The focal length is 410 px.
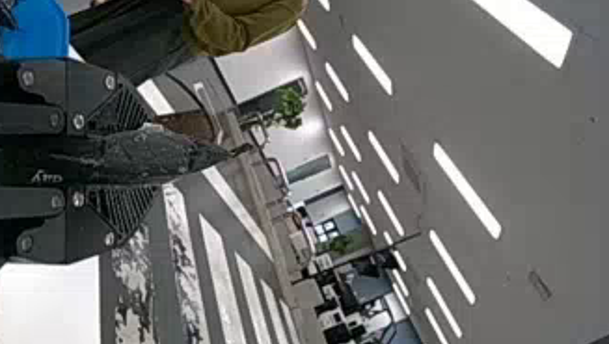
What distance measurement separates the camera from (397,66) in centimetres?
499.4

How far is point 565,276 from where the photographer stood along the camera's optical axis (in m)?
3.406

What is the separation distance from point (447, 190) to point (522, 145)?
6.453ft

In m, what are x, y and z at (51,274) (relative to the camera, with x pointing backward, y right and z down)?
(-0.466, -0.300, 0.121)

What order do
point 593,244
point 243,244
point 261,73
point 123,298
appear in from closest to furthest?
point 123,298
point 593,244
point 243,244
point 261,73

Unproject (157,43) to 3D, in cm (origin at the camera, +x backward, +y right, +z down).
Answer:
(-149.1, -55.9, -48.8)

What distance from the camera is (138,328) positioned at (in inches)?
79.09

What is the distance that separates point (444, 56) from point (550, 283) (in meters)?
2.250

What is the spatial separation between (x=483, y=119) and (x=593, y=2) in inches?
62.54

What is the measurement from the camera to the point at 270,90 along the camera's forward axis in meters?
7.605

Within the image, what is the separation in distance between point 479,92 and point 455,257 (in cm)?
322.9

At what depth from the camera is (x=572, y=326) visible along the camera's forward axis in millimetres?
3638

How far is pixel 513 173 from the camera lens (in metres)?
3.500

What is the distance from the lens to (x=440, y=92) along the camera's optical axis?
4177 mm

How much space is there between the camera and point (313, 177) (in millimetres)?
8037

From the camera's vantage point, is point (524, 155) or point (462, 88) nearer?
point (524, 155)

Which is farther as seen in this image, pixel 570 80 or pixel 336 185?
pixel 336 185
